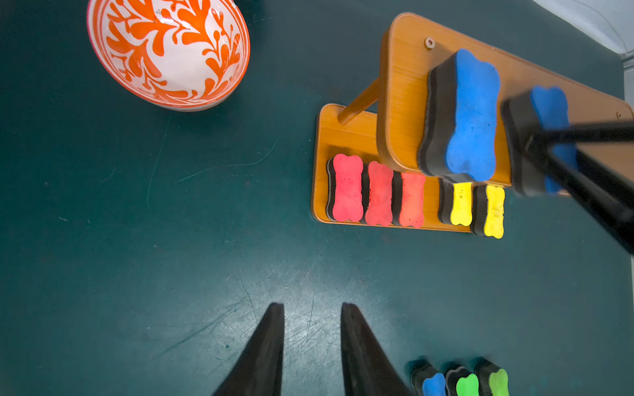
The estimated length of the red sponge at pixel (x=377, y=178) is 2.7 inches.
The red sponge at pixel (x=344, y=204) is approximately 1.4 inches in width.
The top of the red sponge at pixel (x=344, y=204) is 1.2 inches above the tabletop.
